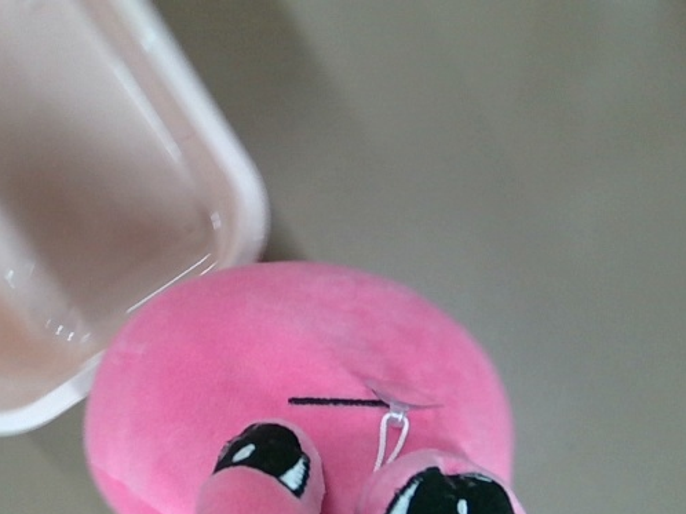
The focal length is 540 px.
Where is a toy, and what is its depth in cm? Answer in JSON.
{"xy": [283, 407], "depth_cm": 18.3}
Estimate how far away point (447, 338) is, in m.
0.216
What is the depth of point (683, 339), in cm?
49.4
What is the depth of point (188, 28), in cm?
42.1
